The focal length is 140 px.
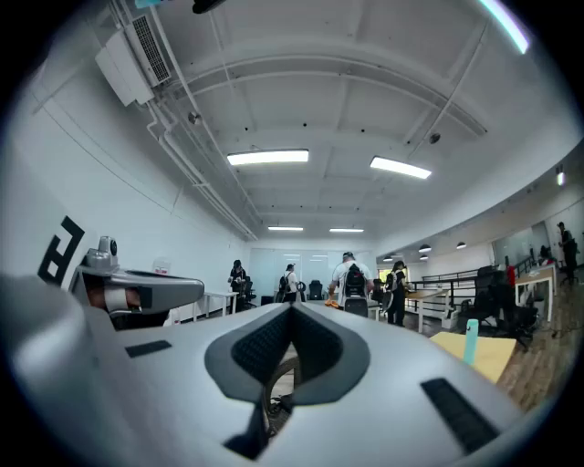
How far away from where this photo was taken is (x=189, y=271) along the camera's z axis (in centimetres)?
253.9

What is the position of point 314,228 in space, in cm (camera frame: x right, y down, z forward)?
(87.7, -27.5, 611.1)

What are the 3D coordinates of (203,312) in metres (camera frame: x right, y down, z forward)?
(-2.300, 1.972, 2.833)

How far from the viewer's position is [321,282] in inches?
214.01

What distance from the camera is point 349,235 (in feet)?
19.852

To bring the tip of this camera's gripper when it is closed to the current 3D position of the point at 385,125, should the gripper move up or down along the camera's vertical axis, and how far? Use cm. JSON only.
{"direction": "up", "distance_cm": 209.6}

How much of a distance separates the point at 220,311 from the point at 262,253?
2802 mm

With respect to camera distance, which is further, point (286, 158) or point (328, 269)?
point (328, 269)

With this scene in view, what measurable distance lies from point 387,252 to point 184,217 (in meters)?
6.699

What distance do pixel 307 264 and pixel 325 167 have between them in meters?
3.832

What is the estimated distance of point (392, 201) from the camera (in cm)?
433.9

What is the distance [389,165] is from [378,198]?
2.899 m

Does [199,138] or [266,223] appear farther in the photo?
[266,223]

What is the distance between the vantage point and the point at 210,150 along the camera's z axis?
2.488 meters

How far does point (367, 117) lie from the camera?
5.976ft

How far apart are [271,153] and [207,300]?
11.994ft

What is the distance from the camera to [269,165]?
325.1cm

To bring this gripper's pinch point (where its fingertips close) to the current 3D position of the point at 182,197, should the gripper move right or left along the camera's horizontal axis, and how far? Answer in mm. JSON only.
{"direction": "left", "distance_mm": 2333}

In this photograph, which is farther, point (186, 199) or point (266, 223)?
point (266, 223)

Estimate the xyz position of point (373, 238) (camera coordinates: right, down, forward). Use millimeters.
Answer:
(3753, 186, 6024)

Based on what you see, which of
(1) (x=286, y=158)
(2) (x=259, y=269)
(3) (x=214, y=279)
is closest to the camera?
(1) (x=286, y=158)

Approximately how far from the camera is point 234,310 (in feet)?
9.607

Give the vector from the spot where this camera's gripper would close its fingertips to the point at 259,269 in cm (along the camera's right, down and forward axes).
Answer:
(-144.6, 139.0, 536.8)

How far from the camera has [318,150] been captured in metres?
2.723

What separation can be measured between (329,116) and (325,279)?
5348 mm

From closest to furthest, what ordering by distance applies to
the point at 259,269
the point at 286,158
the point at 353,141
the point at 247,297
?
the point at 286,158 < the point at 353,141 < the point at 247,297 < the point at 259,269

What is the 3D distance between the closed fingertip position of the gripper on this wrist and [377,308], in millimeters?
2646
